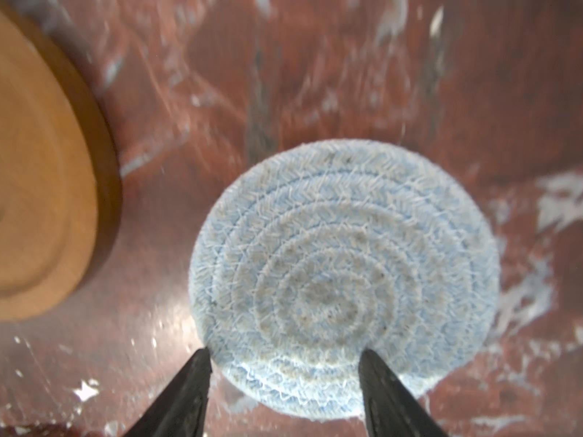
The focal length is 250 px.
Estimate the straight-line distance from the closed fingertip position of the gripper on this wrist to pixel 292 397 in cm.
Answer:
2.0

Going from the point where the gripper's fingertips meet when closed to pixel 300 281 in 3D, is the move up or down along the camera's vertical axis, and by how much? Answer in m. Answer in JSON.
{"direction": "up", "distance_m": 0.030}

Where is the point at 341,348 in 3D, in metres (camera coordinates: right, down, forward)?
(0.019, 0.046, 0.094)

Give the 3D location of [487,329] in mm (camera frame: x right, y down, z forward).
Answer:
(69, 37, 91)

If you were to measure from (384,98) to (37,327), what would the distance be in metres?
0.166

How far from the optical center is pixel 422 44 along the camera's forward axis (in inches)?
2.93

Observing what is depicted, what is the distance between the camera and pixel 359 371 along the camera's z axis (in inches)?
3.69

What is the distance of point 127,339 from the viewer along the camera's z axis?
0.342 feet

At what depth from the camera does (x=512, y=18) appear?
0.073m

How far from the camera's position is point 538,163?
82 millimetres

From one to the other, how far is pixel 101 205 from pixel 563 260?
0.159 m

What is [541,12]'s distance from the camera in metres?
0.072

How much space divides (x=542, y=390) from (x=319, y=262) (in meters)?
0.107

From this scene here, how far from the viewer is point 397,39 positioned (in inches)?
2.91

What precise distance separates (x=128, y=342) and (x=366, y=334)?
100 millimetres

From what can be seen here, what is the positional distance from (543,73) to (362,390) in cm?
11.1

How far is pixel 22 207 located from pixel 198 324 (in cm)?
7.2

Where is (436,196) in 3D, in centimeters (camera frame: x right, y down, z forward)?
(4.5, -0.6, 7.8)

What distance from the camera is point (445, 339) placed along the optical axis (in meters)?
0.092

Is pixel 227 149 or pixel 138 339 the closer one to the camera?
pixel 227 149

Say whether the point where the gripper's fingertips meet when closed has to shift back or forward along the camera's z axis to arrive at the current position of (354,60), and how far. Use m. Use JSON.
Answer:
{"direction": "back", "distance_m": 0.018}

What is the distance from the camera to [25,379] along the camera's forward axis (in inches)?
4.43

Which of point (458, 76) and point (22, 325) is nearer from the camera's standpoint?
point (458, 76)

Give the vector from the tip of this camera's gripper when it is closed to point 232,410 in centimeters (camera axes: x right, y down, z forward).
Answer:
(-2.2, 3.2, 1.8)

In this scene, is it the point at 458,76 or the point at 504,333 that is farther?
the point at 504,333
